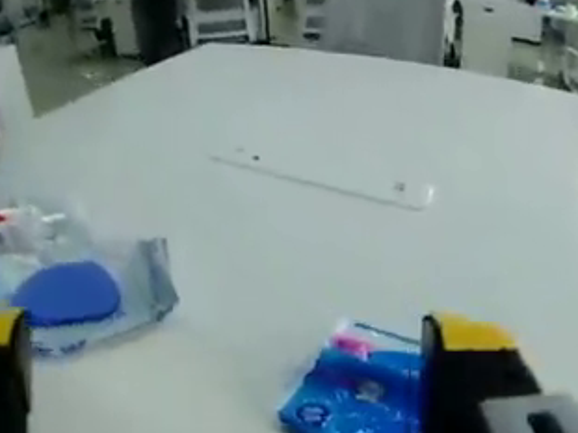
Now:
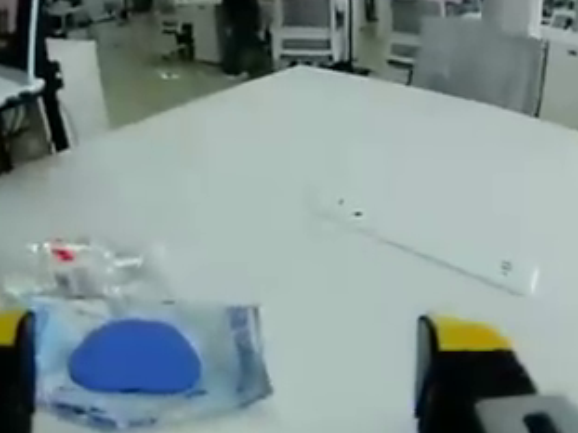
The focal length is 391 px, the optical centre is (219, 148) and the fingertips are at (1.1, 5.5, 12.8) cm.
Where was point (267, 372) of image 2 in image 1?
[173, 286]
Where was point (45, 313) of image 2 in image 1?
out of view
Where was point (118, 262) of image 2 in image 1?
[45, 218]
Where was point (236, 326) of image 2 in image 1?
[148, 255]
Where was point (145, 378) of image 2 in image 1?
[73, 309]
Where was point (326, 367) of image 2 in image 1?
[231, 282]
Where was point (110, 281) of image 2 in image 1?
[40, 236]
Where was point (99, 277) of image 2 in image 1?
[30, 233]
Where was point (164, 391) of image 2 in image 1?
[90, 318]
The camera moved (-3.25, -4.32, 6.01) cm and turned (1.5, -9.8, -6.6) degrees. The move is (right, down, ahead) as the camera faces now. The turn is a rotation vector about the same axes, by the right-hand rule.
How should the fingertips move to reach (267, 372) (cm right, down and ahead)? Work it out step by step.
Match in image 1: (173, 286)
Lens distortion: too large to triangulate
Depth: about 24.9 cm
Right of the camera: about 3.5 cm
Down from the camera: about 16.3 cm
From the fingertips = (right, down, depth) - fingertips = (3.5, 16.3, 24.9) - (1.1, 5.5, 12.8) = (2.4, 10.8, 12.1) cm
Between the fingers? no
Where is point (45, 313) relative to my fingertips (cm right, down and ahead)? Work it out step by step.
Match in image 1: out of view, so can't triangulate
Depth: about 31.2 cm
Right of the camera: about -16.0 cm
Down from the camera: about 15.2 cm
From the fingertips = (right, down, depth) - fingertips = (-16.0, 15.2, 31.2) - (1.1, 5.5, 12.8) = (-17.1, 9.7, 18.4) cm
Between the fingers? no
